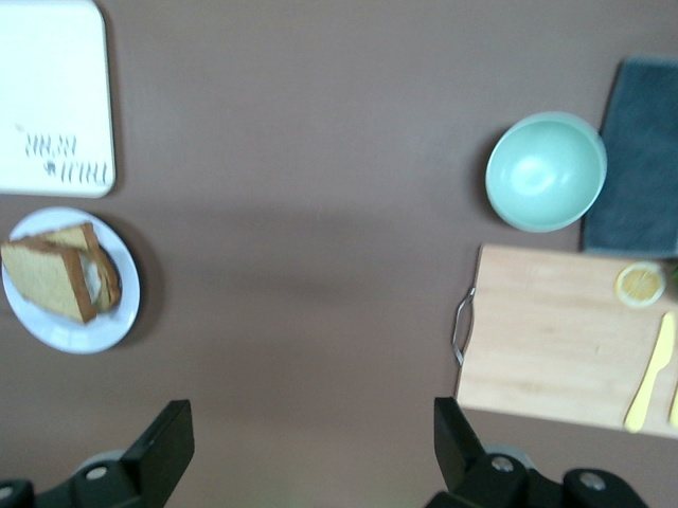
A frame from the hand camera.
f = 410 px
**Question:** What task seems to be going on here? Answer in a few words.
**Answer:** Probably preparing or serving food

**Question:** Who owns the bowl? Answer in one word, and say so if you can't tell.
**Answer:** Unknown

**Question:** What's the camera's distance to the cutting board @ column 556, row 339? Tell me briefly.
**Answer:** Along the camera's viewing axis, the cutting board @ column 556, row 339 is 554 millimeters out.

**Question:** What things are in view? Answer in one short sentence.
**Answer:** There is a white board with markings, a plate of bread, a light green bowl, a dark blue cloth, and a wooden board with a lemon slice and a yellow knife, plus black gripper parts.

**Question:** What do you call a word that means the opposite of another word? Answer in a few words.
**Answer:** It's called an antonym

